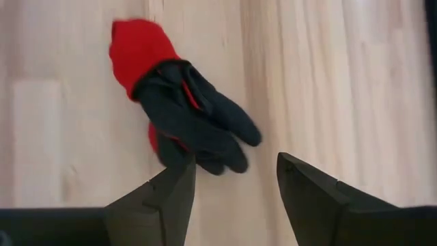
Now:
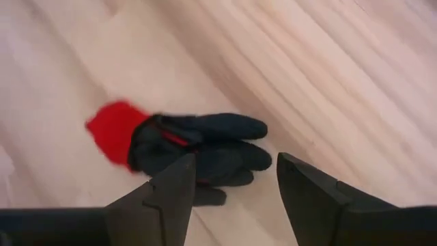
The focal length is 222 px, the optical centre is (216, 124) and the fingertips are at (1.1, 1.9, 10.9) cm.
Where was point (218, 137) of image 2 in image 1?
[220, 121]
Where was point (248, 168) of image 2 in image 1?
[225, 162]
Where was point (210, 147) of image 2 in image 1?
[212, 124]
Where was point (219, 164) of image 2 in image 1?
[210, 143]
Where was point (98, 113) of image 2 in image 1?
[130, 21]
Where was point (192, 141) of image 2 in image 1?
[204, 109]
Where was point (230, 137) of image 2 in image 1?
[227, 128]
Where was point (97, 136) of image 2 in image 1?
[116, 43]
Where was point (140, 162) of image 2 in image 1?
[146, 92]
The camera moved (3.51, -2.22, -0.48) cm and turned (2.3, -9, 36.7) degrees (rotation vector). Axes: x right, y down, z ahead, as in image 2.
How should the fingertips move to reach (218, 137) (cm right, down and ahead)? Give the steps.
In image 1: (220, 121)
Lens distortion: small
Without the rotation = (220, 121) rotated by (-2.3, 9, -36.7) degrees = (253, 117)
Shift in x = 253 − 218 = 35 px
Pixels from centre = 253 − 216 = 37 px
Depth = (focal length × move right − pixels from centre × move ahead) / shift = (222 × 3.51 − 37 × (-0.48)) / 35 = (779.22 − (-17.76)) / 35 = 796.98 / 35 = 22.8 cm
Right of the camera = (x − centre x) × depth / focal length = (218 − 216) × 22.8 / 222 = 0.2 cm
Down from the camera = (y − centre y) × depth / focal length = (137 − 124) × 22.8 / 222 = 1.3 cm
From the fingertips = (right, down, depth) − fingertips = (0.2, 1.3, 22.8) − (1.1, 1.9, 10.9) = (-0.9, -0.6, 11.9) cm
Between the fingers? no
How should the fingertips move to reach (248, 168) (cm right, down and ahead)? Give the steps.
In image 1: (225, 162)
Lens distortion: small
Without the rotation = (225, 162) rotated by (-2.3, 9, -36.7) degrees = (283, 147)
Shift in x = 283 − 248 = 35 px
Pixels from centre = 283 − 216 = 67 px
Depth = (focal length × move right − pixels from centre × move ahead) / shift = (222 × 3.51 − 67 × (-0.48)) / 35 = (779.22 − (-32.16)) / 35 = 811.38 / 35 = 23.2 cm
Right of the camera = (x − centre x) × depth / focal length = (248 − 216) × 23.2 / 222 = 3.3 cm
Down from the camera = (y − centre y) × depth / focal length = (168 − 124) × 23.2 / 222 = 4.6 cm
From the fingertips = (right, down, depth) − fingertips = (3.3, 4.6, 23.2) − (1.1, 1.9, 10.9) = (2.2, 2.7, 12.3) cm
Between the fingers? no
